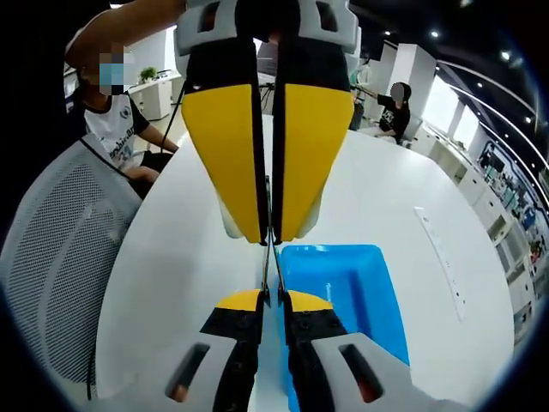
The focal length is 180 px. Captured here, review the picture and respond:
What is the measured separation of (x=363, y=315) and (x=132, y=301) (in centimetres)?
27.9

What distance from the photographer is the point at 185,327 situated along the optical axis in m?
0.145

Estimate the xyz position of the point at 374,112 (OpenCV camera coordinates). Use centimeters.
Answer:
(234.6, -231.3, 341.7)

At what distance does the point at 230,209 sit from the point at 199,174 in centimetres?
30.8

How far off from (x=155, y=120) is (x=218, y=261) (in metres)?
3.422

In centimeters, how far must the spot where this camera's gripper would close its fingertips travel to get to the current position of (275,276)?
8.3

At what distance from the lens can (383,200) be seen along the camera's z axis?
349 mm

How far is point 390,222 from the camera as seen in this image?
30.2cm

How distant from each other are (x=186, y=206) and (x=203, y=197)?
0.033 m

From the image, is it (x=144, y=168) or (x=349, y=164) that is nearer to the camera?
(x=349, y=164)

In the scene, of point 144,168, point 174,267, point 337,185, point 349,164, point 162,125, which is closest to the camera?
point 174,267

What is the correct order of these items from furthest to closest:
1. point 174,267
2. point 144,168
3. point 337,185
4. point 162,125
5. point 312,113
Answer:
point 162,125, point 144,168, point 337,185, point 174,267, point 312,113

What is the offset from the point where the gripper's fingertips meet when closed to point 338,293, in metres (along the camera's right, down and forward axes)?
(0.072, 0.040, 0.071)

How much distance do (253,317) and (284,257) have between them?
0.321ft

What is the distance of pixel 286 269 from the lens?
16.4cm

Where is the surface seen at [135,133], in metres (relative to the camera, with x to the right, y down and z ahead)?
(-0.600, -0.326, 0.549)

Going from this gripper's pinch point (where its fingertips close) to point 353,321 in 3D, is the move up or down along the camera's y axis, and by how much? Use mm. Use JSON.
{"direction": "down", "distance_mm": 69}

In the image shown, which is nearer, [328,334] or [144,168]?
[328,334]

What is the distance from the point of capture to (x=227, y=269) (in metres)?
0.204

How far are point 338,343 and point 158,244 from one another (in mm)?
241

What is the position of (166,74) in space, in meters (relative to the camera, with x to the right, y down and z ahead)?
(-2.410, -2.998, 2.611)

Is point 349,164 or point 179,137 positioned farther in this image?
point 179,137

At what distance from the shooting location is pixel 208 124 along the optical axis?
4.3 centimetres

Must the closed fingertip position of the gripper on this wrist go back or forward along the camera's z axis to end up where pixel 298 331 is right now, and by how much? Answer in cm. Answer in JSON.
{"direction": "back", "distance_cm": 6.1}

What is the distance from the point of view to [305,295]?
9.6 cm

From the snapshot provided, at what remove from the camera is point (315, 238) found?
0.255 meters

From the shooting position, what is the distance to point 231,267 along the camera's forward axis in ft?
0.678
